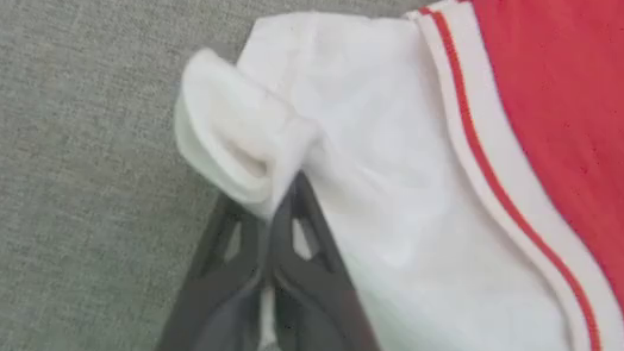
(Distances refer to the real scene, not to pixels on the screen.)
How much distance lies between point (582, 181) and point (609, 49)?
0.167ft

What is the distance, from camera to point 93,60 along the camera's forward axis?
0.494ft

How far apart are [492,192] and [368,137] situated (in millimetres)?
35

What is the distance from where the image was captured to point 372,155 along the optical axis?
153 mm

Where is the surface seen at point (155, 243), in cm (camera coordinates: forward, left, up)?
(14.5, 4.0, -1.7)

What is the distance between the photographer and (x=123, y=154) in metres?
0.147

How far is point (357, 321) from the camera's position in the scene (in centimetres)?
7.4

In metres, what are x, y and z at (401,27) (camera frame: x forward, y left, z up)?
(0.164, -0.025, 0.042)

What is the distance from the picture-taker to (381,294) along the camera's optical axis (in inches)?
5.31

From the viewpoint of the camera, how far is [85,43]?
15.1cm

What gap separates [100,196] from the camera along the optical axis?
14.4 cm

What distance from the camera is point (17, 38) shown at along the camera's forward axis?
0.147 m

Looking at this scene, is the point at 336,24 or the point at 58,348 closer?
the point at 58,348

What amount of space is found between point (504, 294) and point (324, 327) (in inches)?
3.47

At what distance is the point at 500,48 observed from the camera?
172mm

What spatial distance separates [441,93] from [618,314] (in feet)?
0.232

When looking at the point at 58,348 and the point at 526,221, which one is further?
the point at 526,221

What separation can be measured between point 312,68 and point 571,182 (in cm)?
7.8

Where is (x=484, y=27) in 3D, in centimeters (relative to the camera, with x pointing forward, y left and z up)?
(17.1, -4.9, 4.3)

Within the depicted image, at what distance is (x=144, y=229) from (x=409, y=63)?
84 millimetres
